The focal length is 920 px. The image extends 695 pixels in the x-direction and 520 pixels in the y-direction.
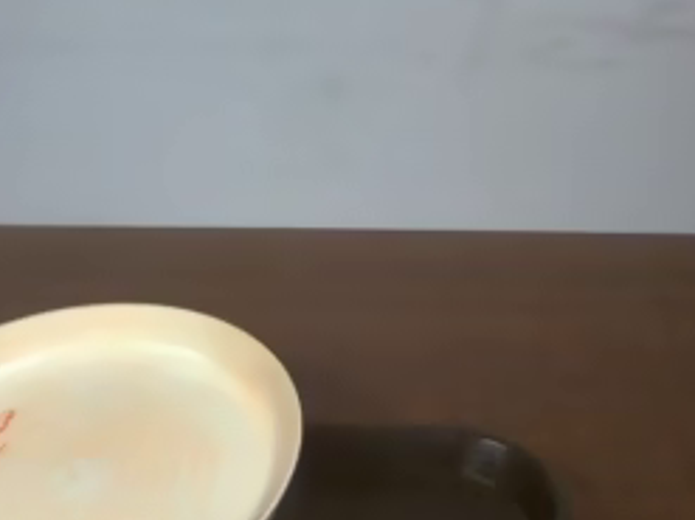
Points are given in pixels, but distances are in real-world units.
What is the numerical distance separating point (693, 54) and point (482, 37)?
0.130 m

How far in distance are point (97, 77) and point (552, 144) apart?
298 millimetres

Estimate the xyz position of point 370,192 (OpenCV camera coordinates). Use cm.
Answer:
(1.7, -4.4, 62.1)

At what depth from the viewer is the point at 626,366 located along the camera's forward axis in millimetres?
460

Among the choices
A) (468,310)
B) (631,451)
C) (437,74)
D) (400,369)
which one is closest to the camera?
(631,451)

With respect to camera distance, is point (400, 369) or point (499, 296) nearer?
point (400, 369)

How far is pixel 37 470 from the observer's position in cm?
37.4

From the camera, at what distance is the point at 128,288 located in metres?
0.564

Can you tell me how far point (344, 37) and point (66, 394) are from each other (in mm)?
290

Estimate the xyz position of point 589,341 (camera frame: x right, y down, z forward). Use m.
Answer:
(0.131, 0.044, 0.483)

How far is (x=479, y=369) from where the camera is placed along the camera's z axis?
0.463 m

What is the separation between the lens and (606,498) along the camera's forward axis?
36.6cm

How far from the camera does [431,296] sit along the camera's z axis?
53.8 cm

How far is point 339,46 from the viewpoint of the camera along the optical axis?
1.911 feet

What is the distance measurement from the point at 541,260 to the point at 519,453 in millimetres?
230

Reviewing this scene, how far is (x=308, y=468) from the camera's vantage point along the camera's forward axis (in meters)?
0.388

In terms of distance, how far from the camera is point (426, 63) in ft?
1.904

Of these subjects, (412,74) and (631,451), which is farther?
(412,74)

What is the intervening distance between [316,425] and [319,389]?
0.046 meters

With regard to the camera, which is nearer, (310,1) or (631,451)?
(631,451)

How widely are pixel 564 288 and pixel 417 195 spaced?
0.416ft

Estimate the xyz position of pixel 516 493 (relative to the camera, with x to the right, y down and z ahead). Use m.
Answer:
(0.069, 0.095, 0.361)

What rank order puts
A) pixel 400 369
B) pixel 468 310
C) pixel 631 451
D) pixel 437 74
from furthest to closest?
pixel 437 74 → pixel 468 310 → pixel 400 369 → pixel 631 451
